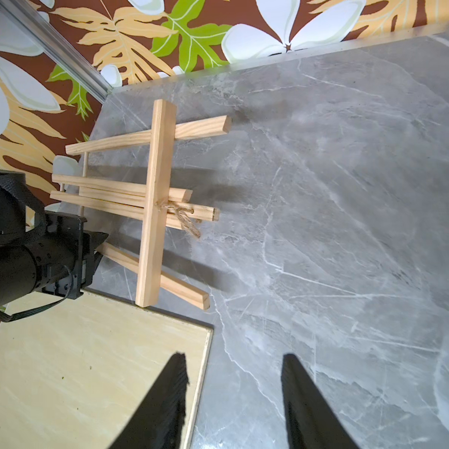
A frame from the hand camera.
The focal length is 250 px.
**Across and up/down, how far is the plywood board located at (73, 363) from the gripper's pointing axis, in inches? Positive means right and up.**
-9.2, -9.7

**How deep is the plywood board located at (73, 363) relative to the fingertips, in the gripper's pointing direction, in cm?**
17.8

